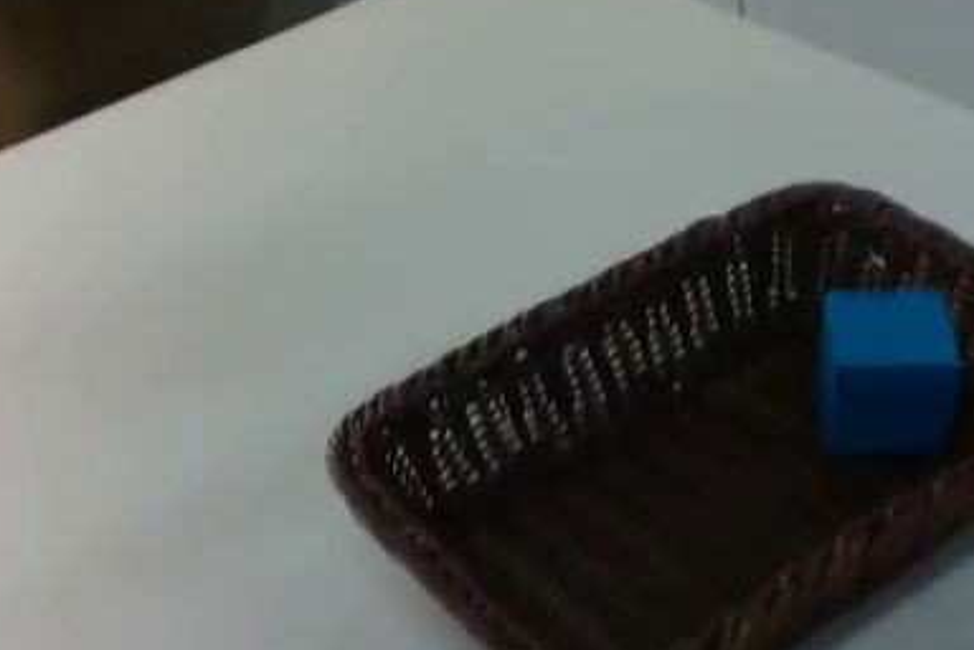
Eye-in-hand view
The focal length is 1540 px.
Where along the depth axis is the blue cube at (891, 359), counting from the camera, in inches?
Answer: It's roughly 24.5 inches from the lens.
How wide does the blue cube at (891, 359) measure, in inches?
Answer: That'd be about 2.2 inches.
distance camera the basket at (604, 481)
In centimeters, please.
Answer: Estimated at 66.4 centimeters.
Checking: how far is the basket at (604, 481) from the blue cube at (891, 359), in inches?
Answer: About 5.1 inches.
